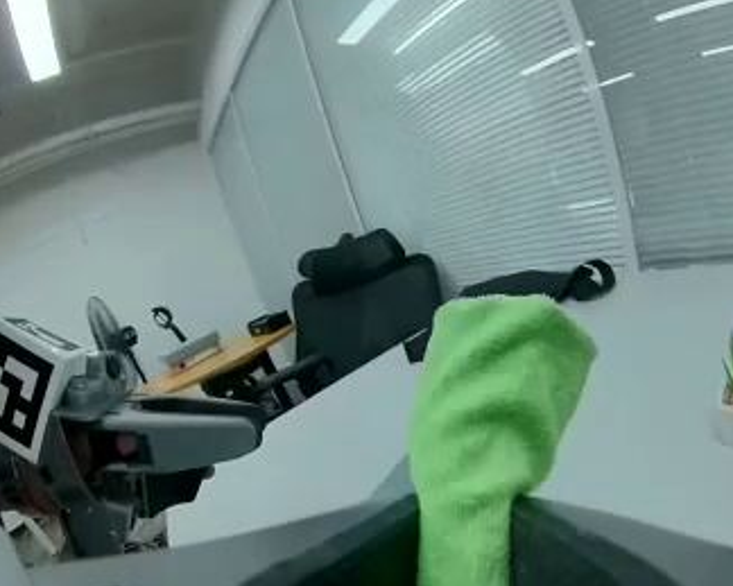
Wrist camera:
Quick one: depth of the surface at (274, 306)? Answer in a sentence.
It's roughly 3.161 m from the lens.

How far is the surface at (467, 139) from me, looking through this camera? Answer in a sentence.
That's 0.946 m.

For the surface at (202, 84) and the surface at (503, 449), whose distance to the camera is larger? Answer in a sentence.
The surface at (202, 84) lies farther out.

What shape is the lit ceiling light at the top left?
A long, thin rectangle

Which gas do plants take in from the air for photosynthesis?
Plants take in carbon dioxide for photosynthesis.

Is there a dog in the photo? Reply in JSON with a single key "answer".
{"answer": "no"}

Work out which of the surface at (290, 329) and the spot located at (492, 415) is closer to the camera. Answer in a sentence.
The spot located at (492, 415) sits closer.

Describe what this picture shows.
A gripper holds a green cloth over a white table in an office, with a black office chair, a wooden-topped desk, another robotic arm and glass partitions with blinds in view.

